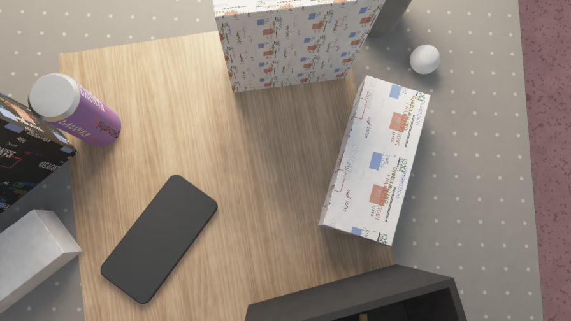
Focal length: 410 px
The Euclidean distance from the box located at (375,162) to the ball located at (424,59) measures 165 millimetres.
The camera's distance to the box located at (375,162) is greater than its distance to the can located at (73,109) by 83 millimetres.
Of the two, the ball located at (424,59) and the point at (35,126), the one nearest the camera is the point at (35,126).
